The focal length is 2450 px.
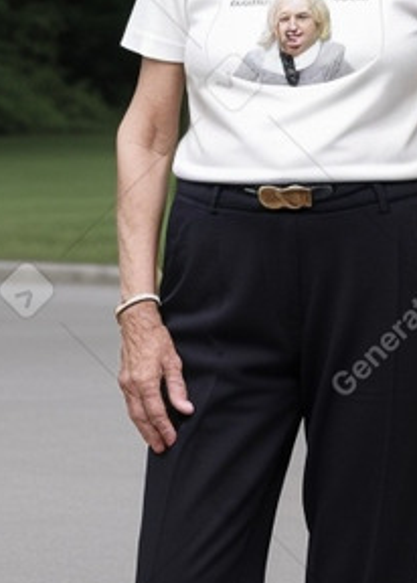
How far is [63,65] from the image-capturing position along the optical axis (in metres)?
49.5

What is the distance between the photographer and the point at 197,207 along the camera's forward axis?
3.94 metres

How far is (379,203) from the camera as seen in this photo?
388 cm

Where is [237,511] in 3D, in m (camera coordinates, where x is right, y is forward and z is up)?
(0.05, 3.90, -0.35)

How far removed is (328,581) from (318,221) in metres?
0.60

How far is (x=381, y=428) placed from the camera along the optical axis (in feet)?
12.9

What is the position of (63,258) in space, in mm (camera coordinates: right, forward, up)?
(-1094, 18568, 252)

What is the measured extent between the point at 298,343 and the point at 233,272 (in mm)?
158

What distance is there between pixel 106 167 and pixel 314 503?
29176 mm

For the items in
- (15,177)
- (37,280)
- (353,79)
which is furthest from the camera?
(15,177)

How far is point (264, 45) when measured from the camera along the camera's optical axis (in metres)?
3.87

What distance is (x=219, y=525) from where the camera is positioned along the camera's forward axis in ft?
12.7

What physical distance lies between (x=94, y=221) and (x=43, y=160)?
39.2 feet

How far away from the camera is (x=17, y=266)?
17853 millimetres

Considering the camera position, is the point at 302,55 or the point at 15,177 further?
the point at 15,177

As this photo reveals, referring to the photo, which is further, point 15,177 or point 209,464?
point 15,177

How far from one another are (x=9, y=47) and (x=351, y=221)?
42372mm

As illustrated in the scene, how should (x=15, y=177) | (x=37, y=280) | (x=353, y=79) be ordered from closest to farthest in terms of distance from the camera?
(x=353, y=79)
(x=37, y=280)
(x=15, y=177)

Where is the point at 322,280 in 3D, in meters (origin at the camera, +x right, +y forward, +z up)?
(0.18, 3.89, 0.02)

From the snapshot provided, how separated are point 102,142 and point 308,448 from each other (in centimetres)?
3655

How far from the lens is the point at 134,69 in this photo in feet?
169

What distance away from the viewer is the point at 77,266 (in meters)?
17.5
